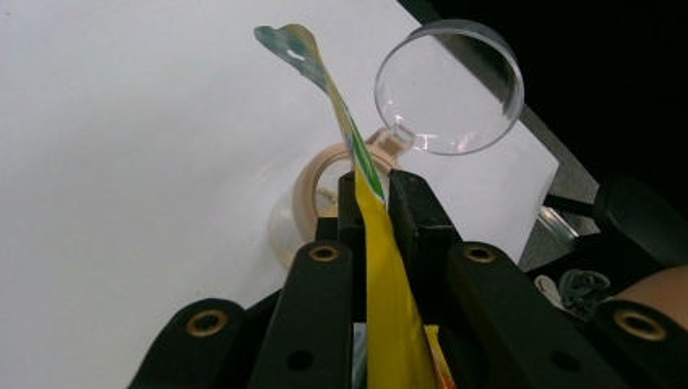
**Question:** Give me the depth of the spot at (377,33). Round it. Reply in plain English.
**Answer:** I'd estimate 39 cm.

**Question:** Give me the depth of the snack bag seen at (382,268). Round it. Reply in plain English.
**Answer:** I'd estimate 8 cm.

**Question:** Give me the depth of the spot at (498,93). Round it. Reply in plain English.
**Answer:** I'd estimate 18 cm.

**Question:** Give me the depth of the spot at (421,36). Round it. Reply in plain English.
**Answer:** I'd estimate 18 cm.

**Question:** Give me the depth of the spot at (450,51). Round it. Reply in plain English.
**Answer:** I'd estimate 18 cm.

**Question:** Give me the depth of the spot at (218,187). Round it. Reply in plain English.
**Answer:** I'd estimate 27 cm.

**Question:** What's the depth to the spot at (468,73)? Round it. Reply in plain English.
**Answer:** Roughly 19 cm.

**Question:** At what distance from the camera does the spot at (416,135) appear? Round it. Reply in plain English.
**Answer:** Looks like 22 cm.

